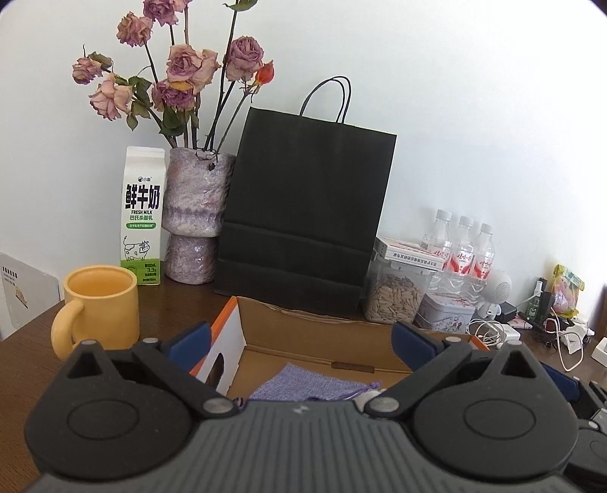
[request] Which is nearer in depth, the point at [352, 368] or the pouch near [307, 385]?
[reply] the pouch near [307, 385]
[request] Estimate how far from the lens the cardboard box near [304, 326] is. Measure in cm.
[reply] ~33 cm
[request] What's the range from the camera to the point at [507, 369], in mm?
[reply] ~74 mm
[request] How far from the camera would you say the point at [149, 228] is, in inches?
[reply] ~16 in
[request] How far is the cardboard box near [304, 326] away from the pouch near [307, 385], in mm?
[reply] ~72 mm
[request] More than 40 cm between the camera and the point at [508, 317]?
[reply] yes
